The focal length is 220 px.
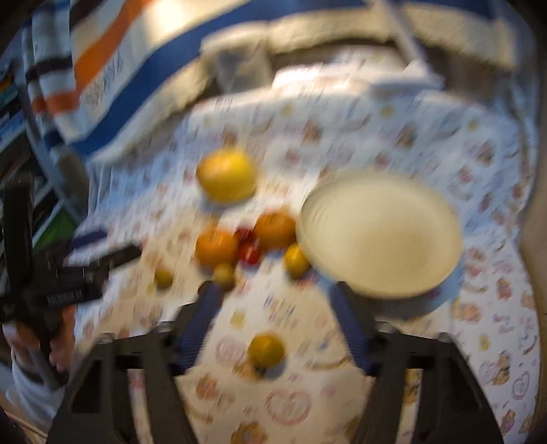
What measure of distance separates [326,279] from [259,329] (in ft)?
0.269

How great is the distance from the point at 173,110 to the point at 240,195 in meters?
0.182

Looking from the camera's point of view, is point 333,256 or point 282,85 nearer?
point 333,256

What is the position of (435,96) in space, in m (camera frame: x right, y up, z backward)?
(0.205, 0.163, -0.183)

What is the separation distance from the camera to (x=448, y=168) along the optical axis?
22.2 centimetres

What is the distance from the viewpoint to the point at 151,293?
0.232m

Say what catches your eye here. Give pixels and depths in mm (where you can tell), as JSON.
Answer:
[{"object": "empty bowl", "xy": [447, 233], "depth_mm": 194}, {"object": "desk", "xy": [486, 308]}]

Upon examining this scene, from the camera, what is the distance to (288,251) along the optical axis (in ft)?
0.699

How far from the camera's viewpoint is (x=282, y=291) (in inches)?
8.18

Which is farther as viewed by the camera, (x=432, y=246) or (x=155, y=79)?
(x=155, y=79)

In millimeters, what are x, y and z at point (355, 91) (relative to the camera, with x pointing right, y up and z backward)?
(101, 164, -219)

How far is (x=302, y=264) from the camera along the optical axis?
20.4cm

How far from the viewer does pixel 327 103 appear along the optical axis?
242mm

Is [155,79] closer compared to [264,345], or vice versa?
[264,345]

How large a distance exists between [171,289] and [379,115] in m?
0.336

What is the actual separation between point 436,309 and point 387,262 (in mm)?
75

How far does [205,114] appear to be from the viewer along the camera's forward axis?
0.993 ft

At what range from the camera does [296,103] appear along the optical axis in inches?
10.02
